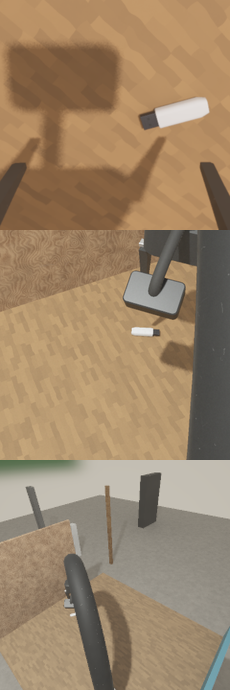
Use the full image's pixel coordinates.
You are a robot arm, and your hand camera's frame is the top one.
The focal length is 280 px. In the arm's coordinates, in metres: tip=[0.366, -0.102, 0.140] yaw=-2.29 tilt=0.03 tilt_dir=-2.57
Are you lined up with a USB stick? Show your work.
USB stick: at (175, 113)
Where the gripper would land: (116, 104)
Gap right in the image ≈ 0.044 m
Gap up in the image ≈ -0.003 m
Image right, in the arm's axes = (cos(yaw), sin(yaw)) = (cos(-2.29), sin(-2.29)) = (-0.659, -0.752)
Image up, in the arm's axes = (-sin(yaw), cos(yaw)) = (0.752, -0.659)
Move = gap right · image right + gap up · image up = 0.044 · (-0.659, -0.752) + (-0.003) · (0.752, -0.659) = (-0.031, -0.031) m
Goal = tip + move = (0.366, -0.102) + (-0.031, -0.031) = (0.335, -0.133) m
Distance to move = √((-0.031)² + (-0.031)²) = 0.044 m
Lined up (within 0.02 m)? 0.044 ≥ 0.02, so no
